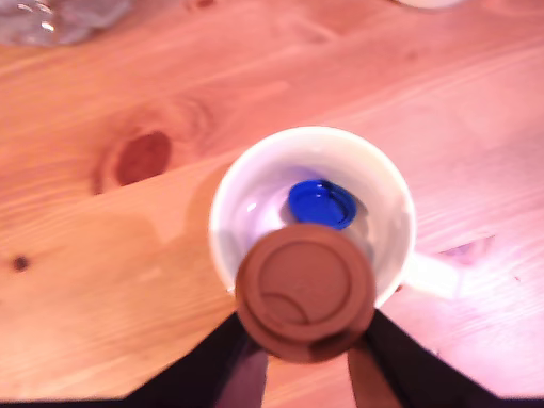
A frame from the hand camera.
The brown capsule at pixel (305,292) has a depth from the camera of nine centimetres.
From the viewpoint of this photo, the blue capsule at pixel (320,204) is twenty-six centimetres away.
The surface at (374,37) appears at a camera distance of twenty-nine centimetres.
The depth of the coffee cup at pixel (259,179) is twenty-three centimetres.
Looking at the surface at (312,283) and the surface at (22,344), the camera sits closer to the surface at (312,283).
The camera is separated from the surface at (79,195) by twenty-nine centimetres.
